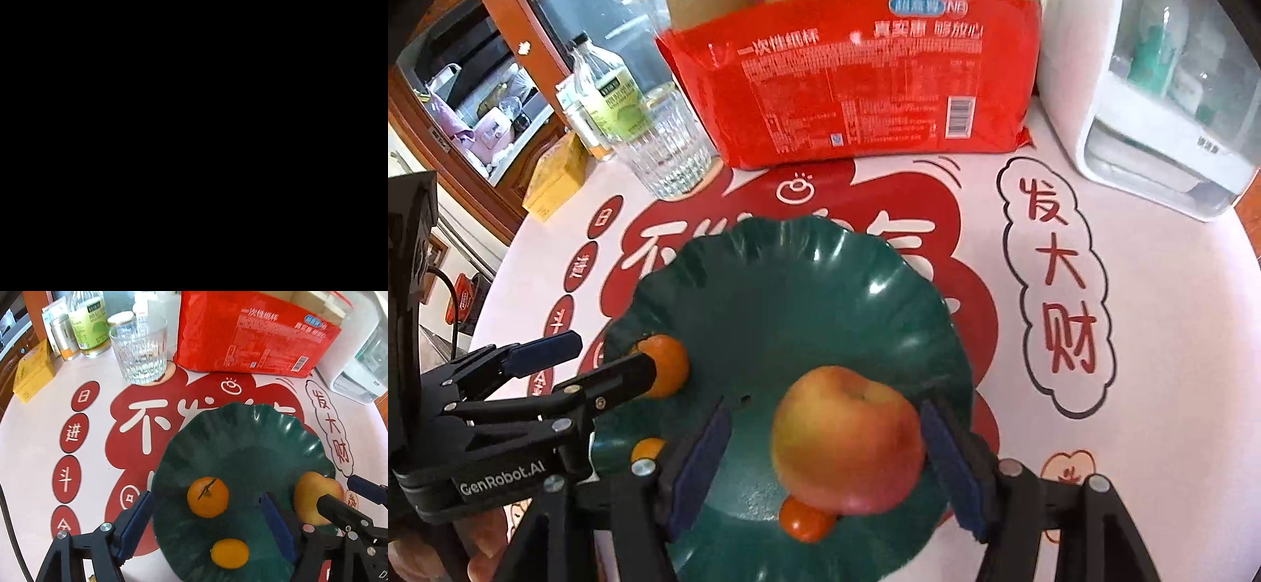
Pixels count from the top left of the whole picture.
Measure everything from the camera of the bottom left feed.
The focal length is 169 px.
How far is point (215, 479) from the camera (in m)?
0.155
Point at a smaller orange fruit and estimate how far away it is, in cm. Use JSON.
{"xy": [230, 554], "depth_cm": 13.3}
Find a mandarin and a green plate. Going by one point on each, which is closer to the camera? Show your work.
Mandarin: at (208, 497), depth ≈ 14.7 cm
Green plate: at (242, 433), depth ≈ 20.3 cm
Comparison: 14.7 < 20.3
Closer to the camera: mandarin
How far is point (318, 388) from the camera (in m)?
0.301
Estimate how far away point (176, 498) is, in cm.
16.0
